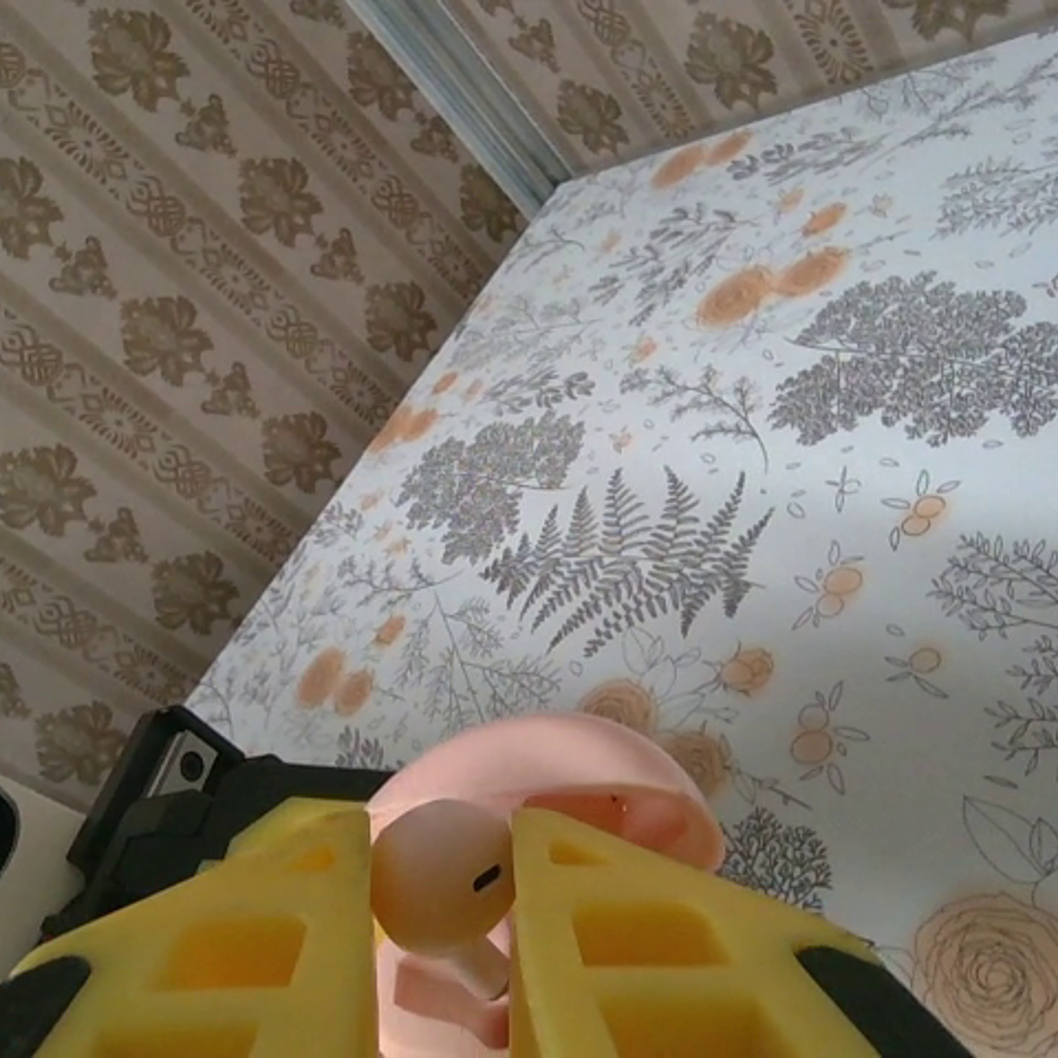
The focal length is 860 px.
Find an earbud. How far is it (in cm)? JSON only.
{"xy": [439, 871], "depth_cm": 8.5}
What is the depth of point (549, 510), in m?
0.441
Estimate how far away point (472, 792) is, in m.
0.105
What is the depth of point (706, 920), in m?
0.068
